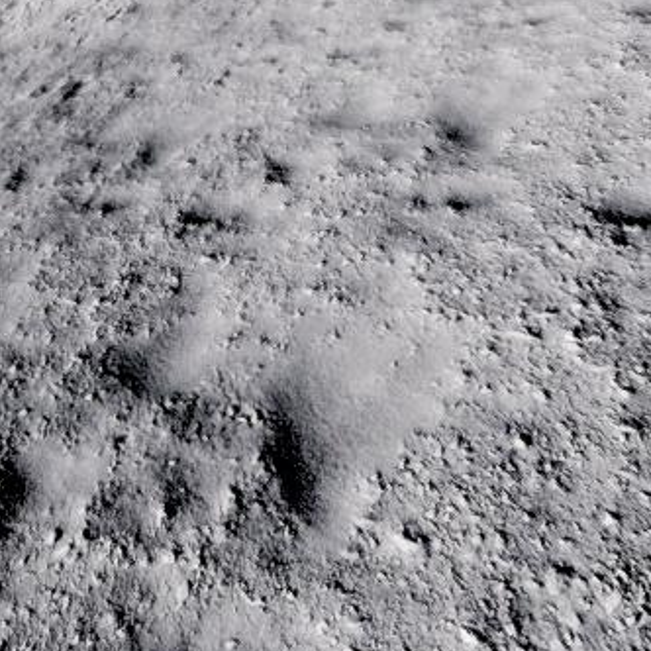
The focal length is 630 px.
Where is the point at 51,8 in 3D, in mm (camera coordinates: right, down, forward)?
(-7644, -8952, 18543)

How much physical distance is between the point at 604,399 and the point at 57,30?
1720 cm

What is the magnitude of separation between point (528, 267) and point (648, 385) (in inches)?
53.9

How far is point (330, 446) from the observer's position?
12.6ft

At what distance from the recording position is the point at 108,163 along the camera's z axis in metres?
8.49

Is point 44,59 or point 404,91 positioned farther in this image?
point 44,59

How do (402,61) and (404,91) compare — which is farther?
(402,61)

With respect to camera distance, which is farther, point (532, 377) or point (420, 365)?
point (420, 365)

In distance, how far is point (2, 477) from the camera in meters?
4.41

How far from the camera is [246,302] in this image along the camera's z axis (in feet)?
17.1

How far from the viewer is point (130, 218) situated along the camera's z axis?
7034 mm

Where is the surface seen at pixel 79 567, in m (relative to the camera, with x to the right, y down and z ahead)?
(-1.38, 1.38, 3.68)

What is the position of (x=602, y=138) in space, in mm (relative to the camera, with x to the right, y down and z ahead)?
(2550, -1708, 5569)

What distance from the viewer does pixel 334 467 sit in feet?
12.1

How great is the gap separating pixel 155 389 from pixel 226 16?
1042 cm

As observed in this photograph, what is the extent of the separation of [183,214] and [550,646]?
5430mm

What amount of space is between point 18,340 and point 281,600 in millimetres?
3733

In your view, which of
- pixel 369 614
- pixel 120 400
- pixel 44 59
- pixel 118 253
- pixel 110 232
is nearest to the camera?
pixel 369 614

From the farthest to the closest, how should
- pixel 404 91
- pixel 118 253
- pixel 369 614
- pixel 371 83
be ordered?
1. pixel 371 83
2. pixel 404 91
3. pixel 118 253
4. pixel 369 614

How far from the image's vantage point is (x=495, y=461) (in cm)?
340

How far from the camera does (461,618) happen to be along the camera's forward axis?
284 cm

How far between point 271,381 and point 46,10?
1846 cm

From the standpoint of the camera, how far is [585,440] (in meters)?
3.34
